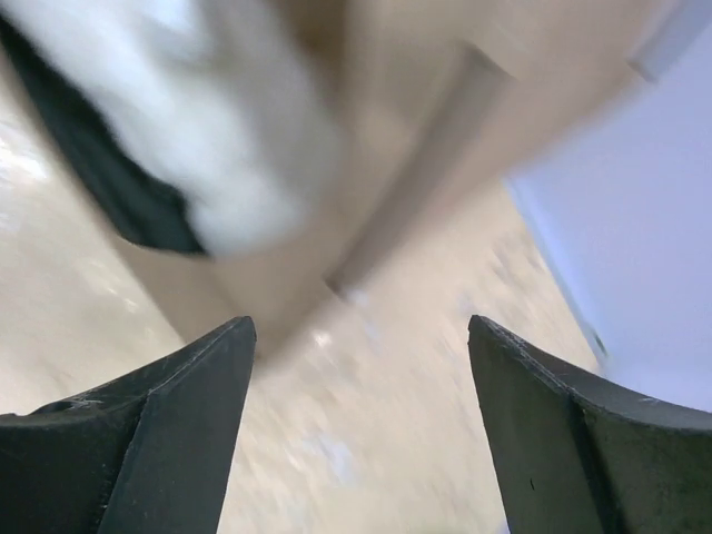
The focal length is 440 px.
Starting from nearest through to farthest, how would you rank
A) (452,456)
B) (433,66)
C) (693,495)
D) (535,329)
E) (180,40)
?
(693,495) < (433,66) < (180,40) < (452,456) < (535,329)

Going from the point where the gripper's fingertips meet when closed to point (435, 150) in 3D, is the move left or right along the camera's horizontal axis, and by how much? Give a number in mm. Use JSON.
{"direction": "right", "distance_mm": 26}

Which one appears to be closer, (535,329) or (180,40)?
(180,40)

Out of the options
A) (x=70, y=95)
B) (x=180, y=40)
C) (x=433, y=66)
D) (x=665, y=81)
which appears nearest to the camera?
(x=433, y=66)

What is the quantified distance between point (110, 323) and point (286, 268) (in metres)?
0.178

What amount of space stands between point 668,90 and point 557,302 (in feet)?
0.905

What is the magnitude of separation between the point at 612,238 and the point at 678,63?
20.2 centimetres

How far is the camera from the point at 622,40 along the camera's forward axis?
10.90 inches

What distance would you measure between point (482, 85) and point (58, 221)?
0.298 metres

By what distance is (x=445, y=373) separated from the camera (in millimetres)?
469

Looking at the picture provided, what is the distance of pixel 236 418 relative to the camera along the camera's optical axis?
129 mm

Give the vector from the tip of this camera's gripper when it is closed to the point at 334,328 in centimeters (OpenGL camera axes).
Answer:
(-2.7, -3.3, -25.5)

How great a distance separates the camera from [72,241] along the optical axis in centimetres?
30.3

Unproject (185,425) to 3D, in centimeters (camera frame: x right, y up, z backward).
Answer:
(-3.8, -3.2, -9.2)

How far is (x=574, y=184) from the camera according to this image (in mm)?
510

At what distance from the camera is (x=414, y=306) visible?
454 millimetres

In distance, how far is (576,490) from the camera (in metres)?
0.074

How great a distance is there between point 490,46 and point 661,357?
59.8 centimetres

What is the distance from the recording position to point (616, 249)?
1.725 ft

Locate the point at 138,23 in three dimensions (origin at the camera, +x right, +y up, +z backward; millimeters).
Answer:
(-126, 139, -241)

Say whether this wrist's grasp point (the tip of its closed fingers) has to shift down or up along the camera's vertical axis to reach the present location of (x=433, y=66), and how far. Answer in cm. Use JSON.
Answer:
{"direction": "up", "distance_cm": 9.0}

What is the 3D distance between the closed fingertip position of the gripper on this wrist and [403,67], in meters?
0.094

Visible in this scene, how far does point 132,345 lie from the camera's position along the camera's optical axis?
318 mm

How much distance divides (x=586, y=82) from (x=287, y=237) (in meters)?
0.231

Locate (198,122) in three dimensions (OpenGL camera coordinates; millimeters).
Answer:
(-101, 92, -265)

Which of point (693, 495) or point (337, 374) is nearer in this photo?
point (693, 495)

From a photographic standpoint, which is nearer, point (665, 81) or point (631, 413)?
point (631, 413)
